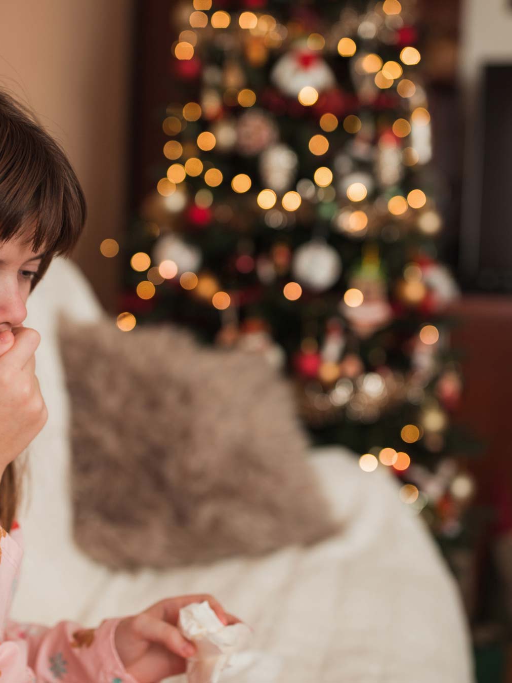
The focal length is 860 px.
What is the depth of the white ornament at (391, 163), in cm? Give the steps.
Opposite edges: (391, 134), (387, 187)
Real size: about 14.6 cm
Apparent size = sqrt((391 - 387)^2 + (187 - 134)^2) = 53 px
Distance from the camera = focal length * real size / apparent size = 860 * 14.6 / 53 = 236.9 cm
